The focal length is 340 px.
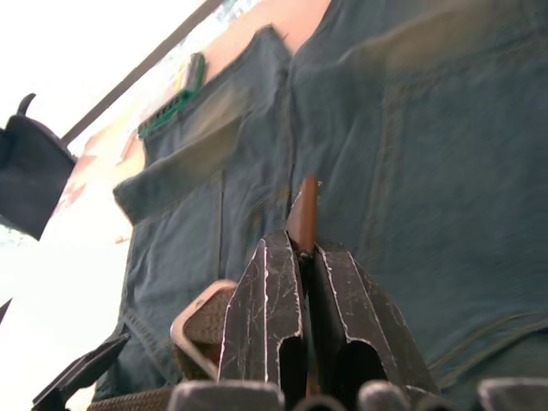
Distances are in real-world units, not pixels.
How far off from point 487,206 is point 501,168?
0.073 feet

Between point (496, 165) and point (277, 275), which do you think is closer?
point (277, 275)

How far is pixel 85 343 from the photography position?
1.290 feet

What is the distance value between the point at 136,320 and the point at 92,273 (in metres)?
0.18

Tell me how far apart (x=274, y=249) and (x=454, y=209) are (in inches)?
5.78

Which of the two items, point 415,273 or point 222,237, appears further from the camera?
point 222,237

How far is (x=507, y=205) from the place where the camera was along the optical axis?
6.71 inches

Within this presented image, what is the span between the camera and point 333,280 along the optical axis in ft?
0.23

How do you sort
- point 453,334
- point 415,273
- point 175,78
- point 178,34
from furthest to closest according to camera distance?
point 178,34, point 175,78, point 415,273, point 453,334

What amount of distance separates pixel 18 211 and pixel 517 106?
1.31 metres

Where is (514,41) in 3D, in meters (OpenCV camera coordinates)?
(0.132, -0.090, 0.184)

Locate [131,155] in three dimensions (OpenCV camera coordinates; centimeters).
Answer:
(-24.9, -8.7, 59.5)

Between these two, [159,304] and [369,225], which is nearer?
[369,225]

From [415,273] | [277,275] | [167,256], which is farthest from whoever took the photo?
[167,256]

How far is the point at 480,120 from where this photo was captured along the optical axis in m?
0.19

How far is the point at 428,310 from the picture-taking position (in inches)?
6.58

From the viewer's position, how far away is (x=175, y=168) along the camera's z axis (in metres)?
0.40

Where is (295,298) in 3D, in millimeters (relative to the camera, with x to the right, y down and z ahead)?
(4, 18, 65)

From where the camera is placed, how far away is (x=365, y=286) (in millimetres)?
71

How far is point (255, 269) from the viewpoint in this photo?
0.07m

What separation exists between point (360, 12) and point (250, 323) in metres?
0.35

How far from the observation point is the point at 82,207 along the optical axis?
25.40 inches

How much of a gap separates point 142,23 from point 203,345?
0.80 m
